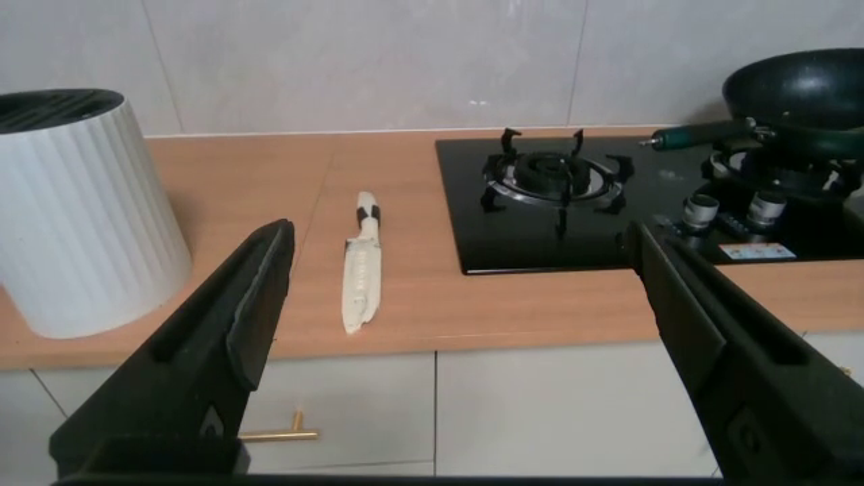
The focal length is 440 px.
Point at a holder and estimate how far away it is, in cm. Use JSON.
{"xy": [74, 203], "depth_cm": 36.5}
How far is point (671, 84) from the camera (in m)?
0.904
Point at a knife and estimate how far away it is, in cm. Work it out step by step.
Position in the image: (361, 262)
Opposite edges: (344, 263), (381, 263)
Apparent size = 381 - 344 = 37 px
Actual size ≈ 3.9 cm
Distance from the camera = focal length * actual size / apparent size = 440 * 3.9 / 37 = 46.4 cm
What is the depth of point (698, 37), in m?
0.854
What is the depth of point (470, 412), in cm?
55.1
